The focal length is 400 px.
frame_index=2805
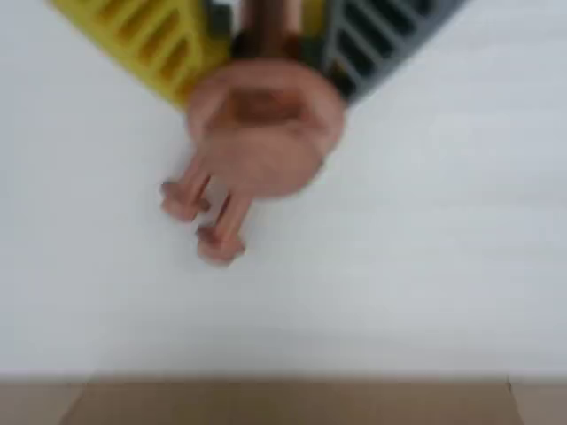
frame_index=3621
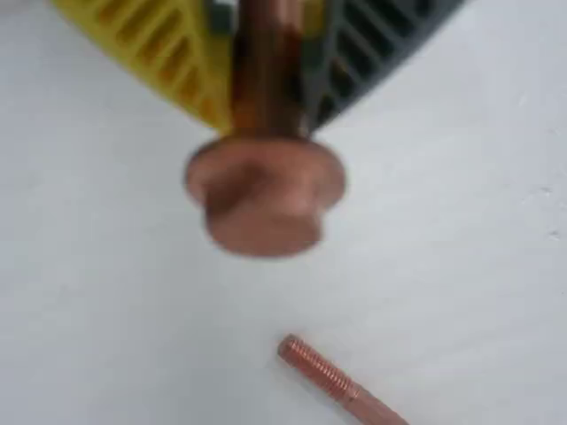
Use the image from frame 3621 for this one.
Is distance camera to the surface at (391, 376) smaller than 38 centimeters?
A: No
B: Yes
B

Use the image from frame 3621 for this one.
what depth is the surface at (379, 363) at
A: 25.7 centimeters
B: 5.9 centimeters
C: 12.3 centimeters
A

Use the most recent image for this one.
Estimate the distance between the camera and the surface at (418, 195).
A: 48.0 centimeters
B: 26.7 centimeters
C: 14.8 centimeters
B

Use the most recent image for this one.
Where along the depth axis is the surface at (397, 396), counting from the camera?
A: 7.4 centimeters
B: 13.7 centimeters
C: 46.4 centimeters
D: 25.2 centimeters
D

